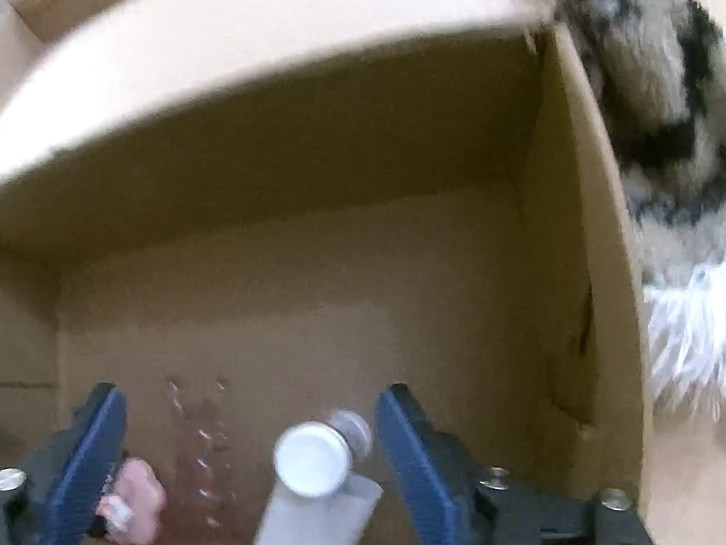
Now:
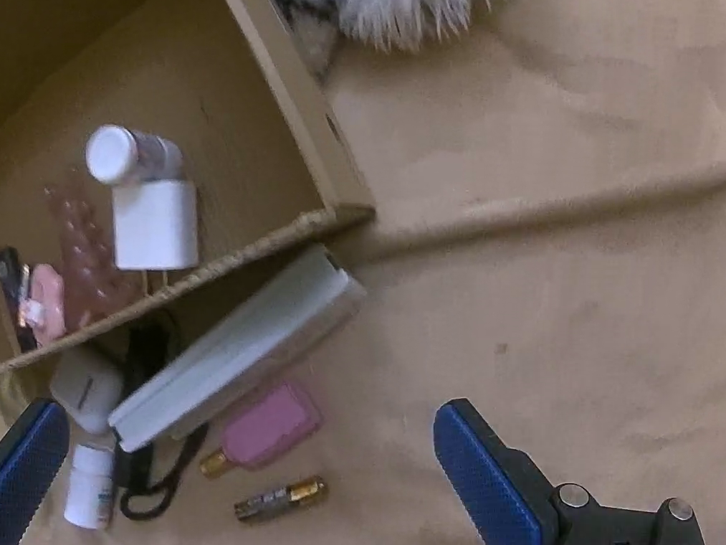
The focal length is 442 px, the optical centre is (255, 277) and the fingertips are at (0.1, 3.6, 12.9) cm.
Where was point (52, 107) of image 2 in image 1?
[205, 276]
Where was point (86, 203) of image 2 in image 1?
[224, 434]
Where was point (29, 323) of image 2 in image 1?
[105, 518]
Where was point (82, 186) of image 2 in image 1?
[224, 408]
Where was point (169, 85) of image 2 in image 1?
[379, 335]
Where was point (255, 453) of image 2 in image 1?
out of view
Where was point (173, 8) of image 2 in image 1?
[424, 227]
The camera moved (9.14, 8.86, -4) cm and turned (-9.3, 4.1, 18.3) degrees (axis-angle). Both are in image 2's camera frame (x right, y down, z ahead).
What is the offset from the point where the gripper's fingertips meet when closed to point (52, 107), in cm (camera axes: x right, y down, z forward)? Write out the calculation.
Match in image 1: (205, 276)
Lens distortion: too large to triangulate
Depth ~ 25.8 cm
Right of the camera ~ -13.6 cm
Down from the camera ~ -11.4 cm
Offset = (right, down, depth) - fingertips = (-13.6, -11.4, 25.8) - (0.1, 3.6, 12.9) = (-13.7, -15.0, 12.9) cm
Between the fingers? no
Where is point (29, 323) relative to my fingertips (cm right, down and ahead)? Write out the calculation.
Match in image 1: (105, 518)
Lens distortion: too large to triangulate
Depth ~ 26.4 cm
Right of the camera ~ -15.0 cm
Down from the camera ~ 3.1 cm
Offset = (right, down, depth) - fingertips = (-15.0, 3.1, 26.4) - (0.1, 3.6, 12.9) = (-15.1, -0.5, 13.5) cm
Between the fingers? no
